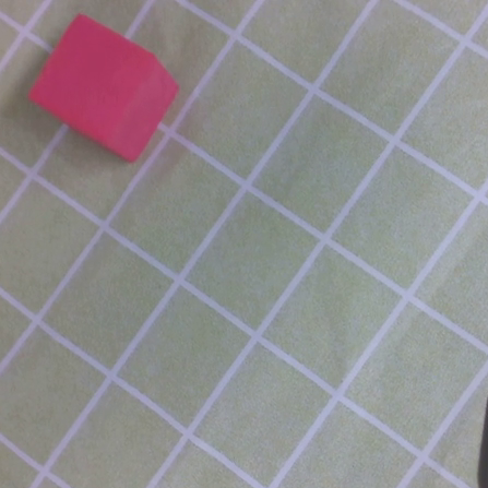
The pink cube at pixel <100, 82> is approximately 5 centimeters in width.
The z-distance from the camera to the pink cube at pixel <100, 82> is 24 centimeters.
